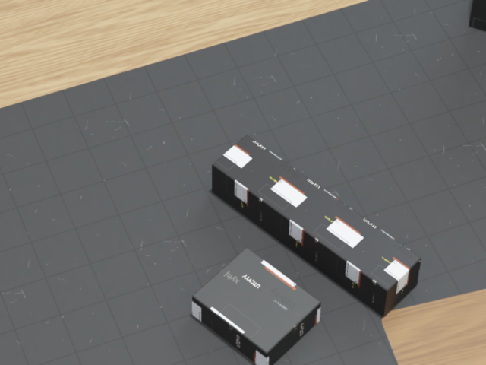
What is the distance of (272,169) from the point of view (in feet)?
5.191

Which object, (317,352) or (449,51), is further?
(449,51)

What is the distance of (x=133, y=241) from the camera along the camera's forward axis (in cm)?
158.5

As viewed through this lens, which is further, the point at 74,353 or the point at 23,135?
the point at 23,135

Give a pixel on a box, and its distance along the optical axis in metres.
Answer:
(316,225), 1.545 metres

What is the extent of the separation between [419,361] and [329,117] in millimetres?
279

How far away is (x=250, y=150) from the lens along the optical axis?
1.595 m

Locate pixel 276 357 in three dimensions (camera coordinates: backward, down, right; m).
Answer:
(-1.503, 0.149, 0.029)

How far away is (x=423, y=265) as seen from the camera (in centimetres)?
157.2

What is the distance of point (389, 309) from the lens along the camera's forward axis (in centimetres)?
153.5

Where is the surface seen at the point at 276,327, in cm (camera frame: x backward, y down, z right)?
(-149.5, 12.2, 2.9)

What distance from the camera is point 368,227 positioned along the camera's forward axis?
154.4cm

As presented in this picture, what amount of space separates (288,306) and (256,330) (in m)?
0.037

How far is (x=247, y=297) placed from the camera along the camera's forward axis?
4.963 ft

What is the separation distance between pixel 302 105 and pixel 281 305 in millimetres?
252

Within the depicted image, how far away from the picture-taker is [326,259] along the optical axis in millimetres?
1546

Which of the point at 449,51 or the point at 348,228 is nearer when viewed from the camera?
the point at 348,228

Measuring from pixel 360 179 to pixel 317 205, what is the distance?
87 mm
